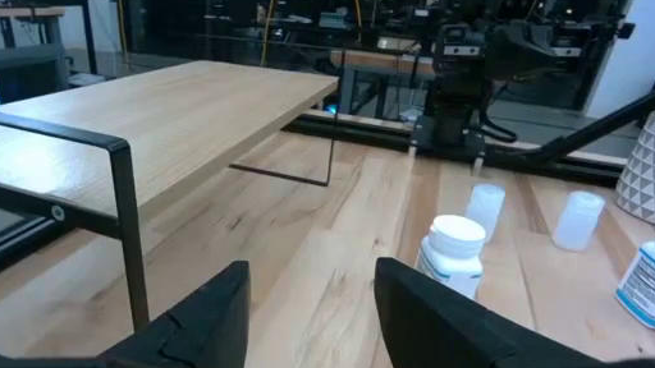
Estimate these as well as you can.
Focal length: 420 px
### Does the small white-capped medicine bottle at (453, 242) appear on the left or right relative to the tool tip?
Should be right.

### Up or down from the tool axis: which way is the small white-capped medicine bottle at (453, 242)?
It's down.

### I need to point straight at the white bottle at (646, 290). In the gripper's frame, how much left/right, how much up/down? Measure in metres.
You'd move 0.312 metres to the right and 0.134 metres down.

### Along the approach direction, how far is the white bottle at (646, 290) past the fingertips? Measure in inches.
Estimated 8.4 inches.

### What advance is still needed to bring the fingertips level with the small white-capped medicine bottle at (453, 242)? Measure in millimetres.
About 187 millimetres, forward only.

